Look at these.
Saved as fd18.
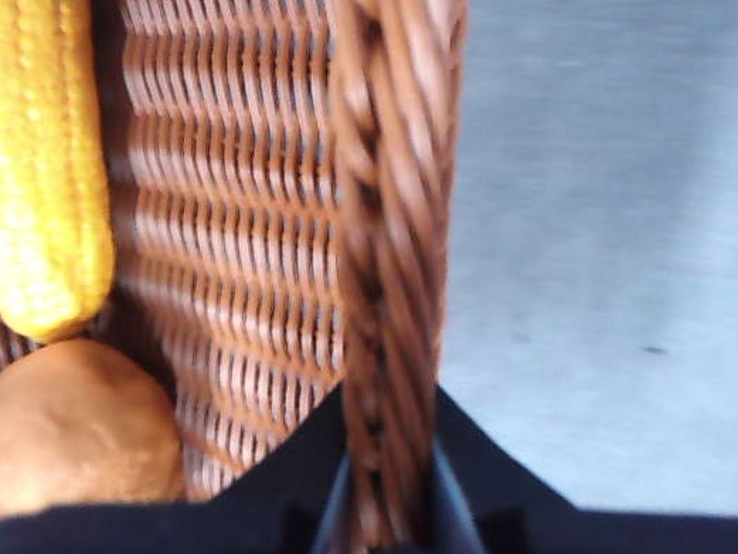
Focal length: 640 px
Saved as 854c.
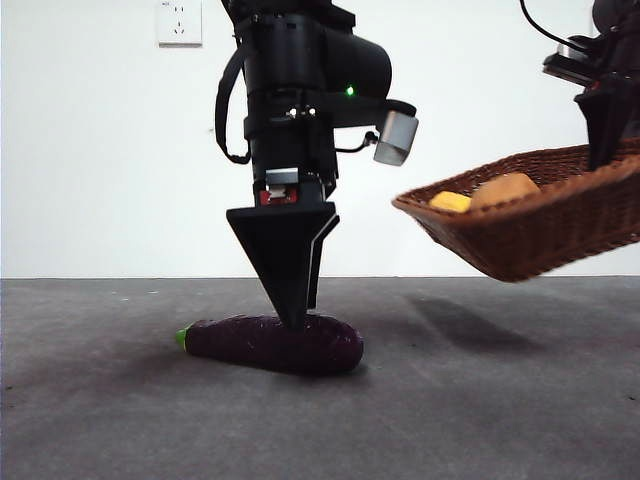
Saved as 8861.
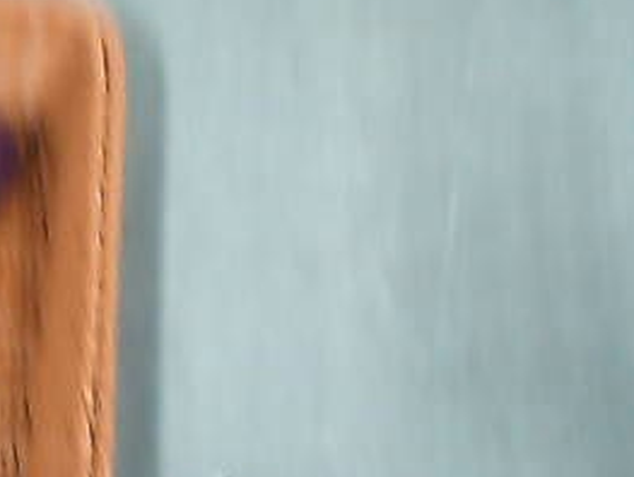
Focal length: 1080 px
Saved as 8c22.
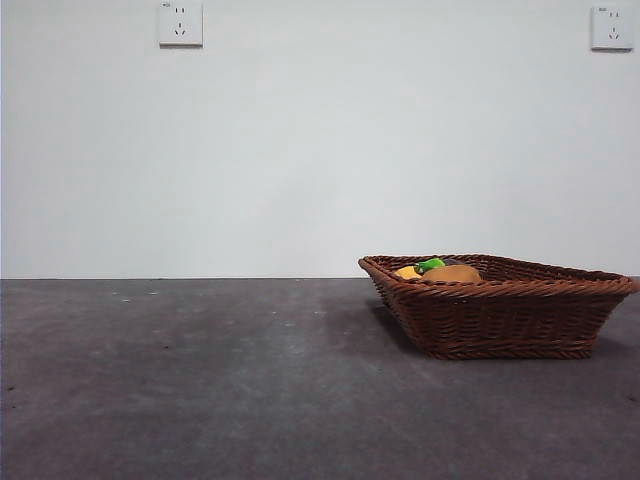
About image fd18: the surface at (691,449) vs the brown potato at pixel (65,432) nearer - the brown potato at pixel (65,432)
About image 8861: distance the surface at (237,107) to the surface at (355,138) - 6 centimeters
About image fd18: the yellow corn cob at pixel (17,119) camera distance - 19 centimeters
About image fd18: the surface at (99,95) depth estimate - 20 centimeters
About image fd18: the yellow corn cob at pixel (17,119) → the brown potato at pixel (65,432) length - 9 centimeters
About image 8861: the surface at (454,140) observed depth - 59 centimeters
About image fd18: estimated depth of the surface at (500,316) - 28 centimeters
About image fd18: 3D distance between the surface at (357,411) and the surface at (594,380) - 21 centimeters
